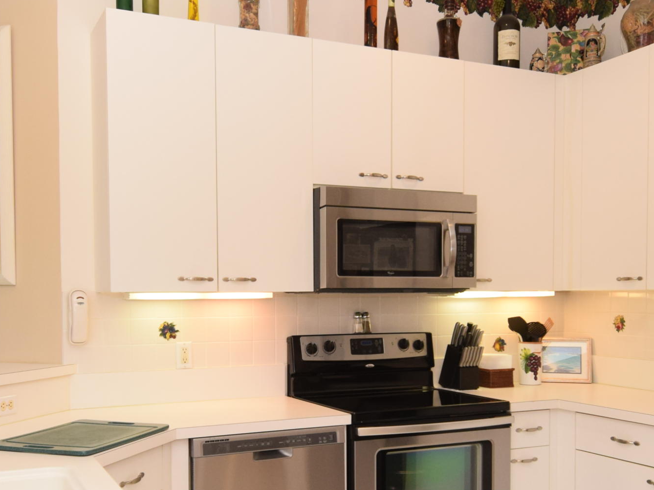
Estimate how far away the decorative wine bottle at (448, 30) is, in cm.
343.3
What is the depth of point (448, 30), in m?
3.379
